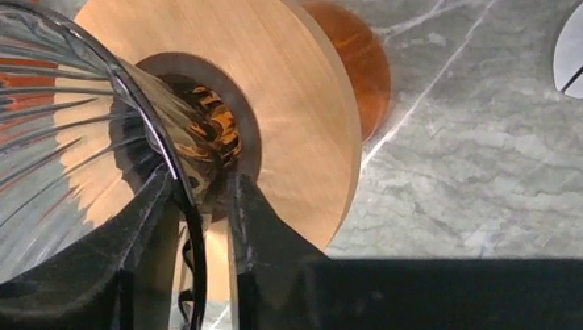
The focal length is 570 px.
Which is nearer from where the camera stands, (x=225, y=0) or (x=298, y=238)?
(x=298, y=238)

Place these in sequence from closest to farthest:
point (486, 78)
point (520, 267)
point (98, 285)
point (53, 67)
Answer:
point (520, 267) < point (98, 285) < point (53, 67) < point (486, 78)

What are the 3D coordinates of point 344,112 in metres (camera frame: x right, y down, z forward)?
(0.015, -0.016, 0.170)

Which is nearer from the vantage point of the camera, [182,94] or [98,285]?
[98,285]

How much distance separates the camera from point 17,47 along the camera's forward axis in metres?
0.15

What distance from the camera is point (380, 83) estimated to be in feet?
0.98

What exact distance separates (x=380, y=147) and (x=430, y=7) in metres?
0.08

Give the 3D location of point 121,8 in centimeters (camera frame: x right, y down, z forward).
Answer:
(-5.8, -5.4, 18.8)

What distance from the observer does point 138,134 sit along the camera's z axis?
0.19 meters

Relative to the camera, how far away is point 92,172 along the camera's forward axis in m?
0.20

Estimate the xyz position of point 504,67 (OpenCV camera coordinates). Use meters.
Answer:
(0.102, -0.047, 0.284)

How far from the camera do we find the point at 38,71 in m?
0.16

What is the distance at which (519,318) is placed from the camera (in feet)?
0.11

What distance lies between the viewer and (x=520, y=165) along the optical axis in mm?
295

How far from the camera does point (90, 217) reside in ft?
0.67

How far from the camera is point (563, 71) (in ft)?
0.86

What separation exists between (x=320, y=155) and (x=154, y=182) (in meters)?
0.06

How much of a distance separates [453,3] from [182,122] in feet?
0.57

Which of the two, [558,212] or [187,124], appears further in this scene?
[558,212]

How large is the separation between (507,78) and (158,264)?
0.23 metres

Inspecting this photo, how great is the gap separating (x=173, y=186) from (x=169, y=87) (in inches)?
2.47

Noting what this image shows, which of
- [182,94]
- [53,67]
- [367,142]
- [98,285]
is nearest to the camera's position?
[98,285]

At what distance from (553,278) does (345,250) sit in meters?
0.31
